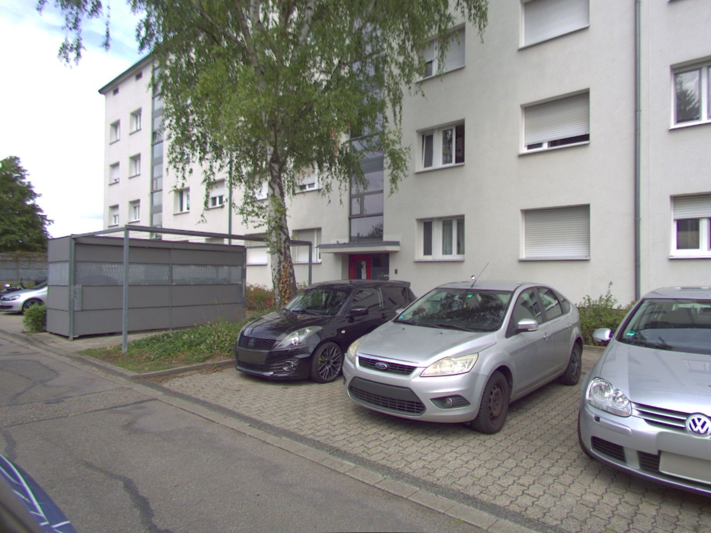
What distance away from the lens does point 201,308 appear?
12393 millimetres

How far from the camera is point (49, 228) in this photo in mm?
26552

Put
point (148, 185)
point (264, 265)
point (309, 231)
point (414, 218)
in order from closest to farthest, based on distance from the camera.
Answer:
point (414, 218)
point (309, 231)
point (264, 265)
point (148, 185)

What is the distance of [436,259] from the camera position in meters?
13.6

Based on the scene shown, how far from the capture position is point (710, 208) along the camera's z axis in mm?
9038

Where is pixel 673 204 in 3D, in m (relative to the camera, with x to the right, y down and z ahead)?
(7.02, -1.34, 9.46)

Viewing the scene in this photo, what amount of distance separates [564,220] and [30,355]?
12228mm

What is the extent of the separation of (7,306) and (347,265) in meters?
12.9

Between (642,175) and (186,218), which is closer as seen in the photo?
(642,175)

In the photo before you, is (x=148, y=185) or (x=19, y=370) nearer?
(x=19, y=370)

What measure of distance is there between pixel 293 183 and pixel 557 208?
759 centimetres

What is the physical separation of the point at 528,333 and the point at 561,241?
7.20m

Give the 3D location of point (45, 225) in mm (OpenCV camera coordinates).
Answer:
(-18119, -2312, 26852)

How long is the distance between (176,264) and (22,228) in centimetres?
1930

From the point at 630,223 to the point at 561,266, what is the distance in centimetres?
181

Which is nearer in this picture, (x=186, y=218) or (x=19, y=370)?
(x=19, y=370)

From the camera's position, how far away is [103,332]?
1067 cm

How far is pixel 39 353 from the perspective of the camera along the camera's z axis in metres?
9.13

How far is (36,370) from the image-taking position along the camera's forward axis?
7463 mm

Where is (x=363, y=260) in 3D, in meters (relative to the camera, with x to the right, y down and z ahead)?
(0.31, -0.19, 15.77)

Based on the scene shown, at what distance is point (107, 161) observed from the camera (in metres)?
31.5

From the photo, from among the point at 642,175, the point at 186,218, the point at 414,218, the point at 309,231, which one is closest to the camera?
the point at 642,175

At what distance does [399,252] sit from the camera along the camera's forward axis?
14233 mm
